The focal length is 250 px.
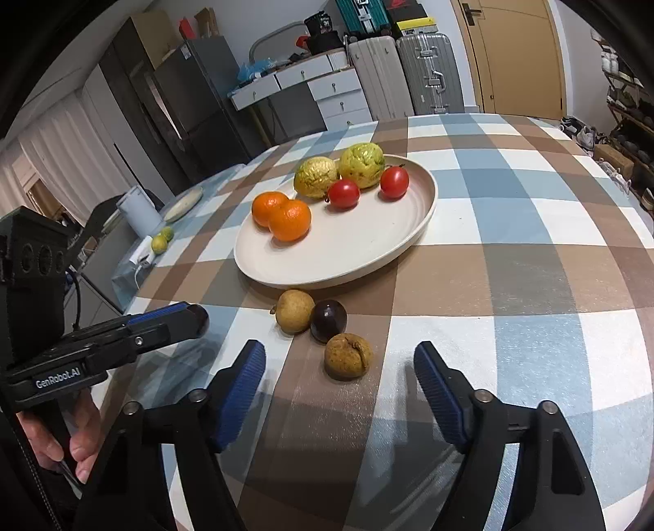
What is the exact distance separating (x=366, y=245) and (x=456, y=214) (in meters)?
0.09

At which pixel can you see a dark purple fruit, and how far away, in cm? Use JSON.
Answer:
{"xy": [328, 319], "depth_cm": 15.2}

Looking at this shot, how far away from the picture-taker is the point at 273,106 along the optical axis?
1.85 m

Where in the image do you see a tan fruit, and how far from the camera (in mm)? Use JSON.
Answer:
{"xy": [294, 311], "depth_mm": 162}

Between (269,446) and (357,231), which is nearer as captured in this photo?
(269,446)

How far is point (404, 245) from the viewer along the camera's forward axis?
0.17 metres

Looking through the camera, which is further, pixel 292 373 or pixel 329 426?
pixel 292 373

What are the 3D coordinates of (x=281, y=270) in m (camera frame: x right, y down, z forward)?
(-0.052, -0.011, 0.222)

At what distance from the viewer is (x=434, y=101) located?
4.316 feet

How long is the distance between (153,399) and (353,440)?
0.647 ft

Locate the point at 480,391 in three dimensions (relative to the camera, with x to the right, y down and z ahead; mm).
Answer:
(49, 38, 71)

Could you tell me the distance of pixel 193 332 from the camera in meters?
0.14

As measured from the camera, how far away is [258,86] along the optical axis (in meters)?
1.43

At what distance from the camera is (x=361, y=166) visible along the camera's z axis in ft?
0.78

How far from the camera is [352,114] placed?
5.143ft

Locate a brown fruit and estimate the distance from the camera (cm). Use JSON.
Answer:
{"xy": [347, 355], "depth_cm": 12.8}

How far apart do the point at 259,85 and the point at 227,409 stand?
2139 mm

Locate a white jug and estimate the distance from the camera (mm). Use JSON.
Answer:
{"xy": [137, 212], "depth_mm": 825}

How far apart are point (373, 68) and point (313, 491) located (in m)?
1.95

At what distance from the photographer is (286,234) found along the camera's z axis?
232mm

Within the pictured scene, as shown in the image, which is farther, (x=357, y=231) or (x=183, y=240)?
(x=183, y=240)
